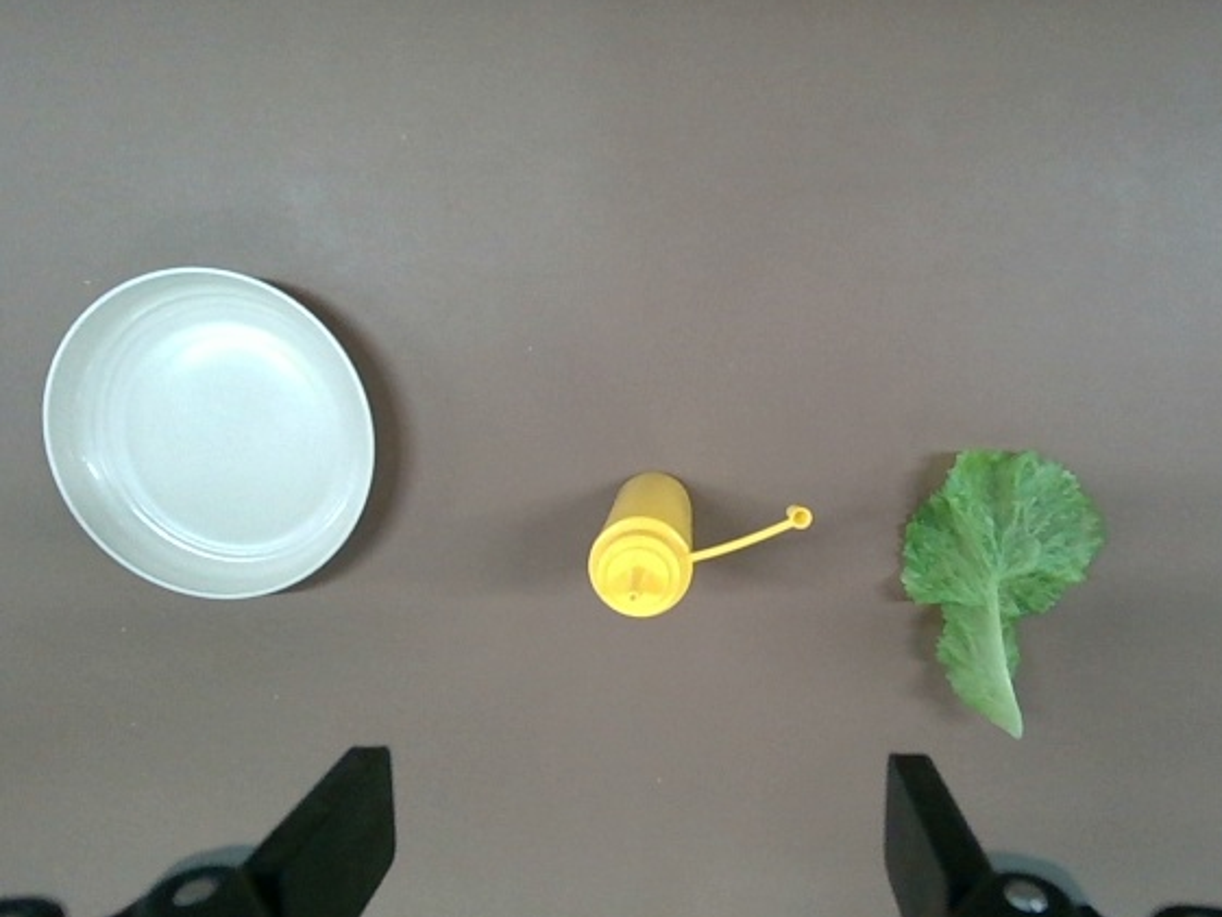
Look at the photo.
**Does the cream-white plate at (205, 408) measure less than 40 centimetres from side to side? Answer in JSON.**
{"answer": true}

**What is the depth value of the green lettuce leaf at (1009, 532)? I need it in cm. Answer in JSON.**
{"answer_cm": 50.4}

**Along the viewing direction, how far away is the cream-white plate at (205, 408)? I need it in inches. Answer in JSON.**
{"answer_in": 20.2}

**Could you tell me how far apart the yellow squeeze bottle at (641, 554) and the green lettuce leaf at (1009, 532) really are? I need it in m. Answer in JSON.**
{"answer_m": 0.247}

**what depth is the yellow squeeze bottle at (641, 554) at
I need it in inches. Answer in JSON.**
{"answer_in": 14.8}

